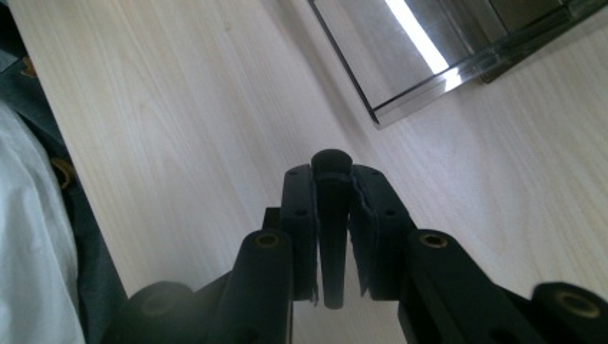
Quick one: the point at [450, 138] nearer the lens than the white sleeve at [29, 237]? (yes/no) Yes
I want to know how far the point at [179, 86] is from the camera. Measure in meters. 0.215 m
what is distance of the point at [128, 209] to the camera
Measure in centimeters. 22.2 cm
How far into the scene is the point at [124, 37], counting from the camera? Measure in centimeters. 22.3 cm
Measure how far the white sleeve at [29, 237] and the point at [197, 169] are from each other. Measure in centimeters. 18.9 cm
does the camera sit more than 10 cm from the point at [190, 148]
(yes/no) Yes
